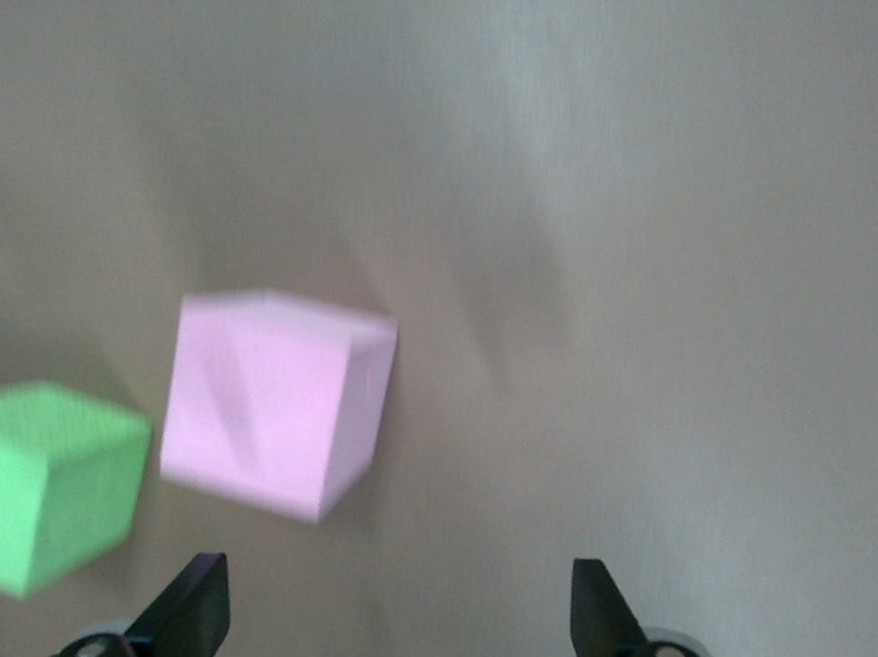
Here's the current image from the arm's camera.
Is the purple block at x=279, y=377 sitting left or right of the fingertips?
left
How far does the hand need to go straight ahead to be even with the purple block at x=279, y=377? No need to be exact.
3 cm
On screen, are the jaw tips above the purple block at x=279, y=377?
no
